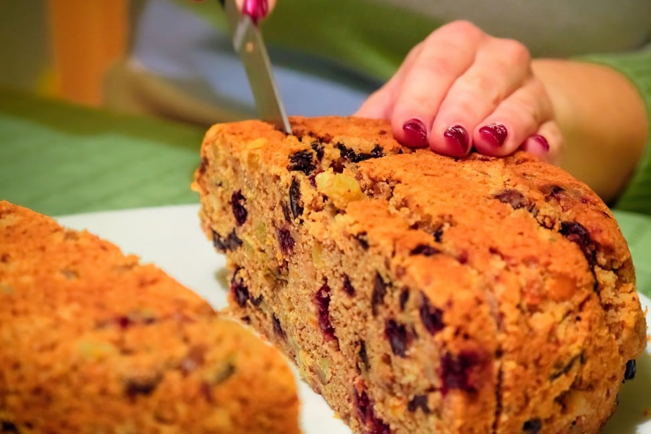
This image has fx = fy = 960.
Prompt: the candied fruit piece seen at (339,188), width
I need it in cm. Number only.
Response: 0.9

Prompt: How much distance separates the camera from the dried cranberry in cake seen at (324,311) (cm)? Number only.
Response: 30.4

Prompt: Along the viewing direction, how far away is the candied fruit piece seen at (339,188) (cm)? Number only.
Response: 29.2

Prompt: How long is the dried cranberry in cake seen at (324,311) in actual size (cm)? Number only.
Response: 1.8

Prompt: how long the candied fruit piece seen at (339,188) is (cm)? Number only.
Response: 1.6

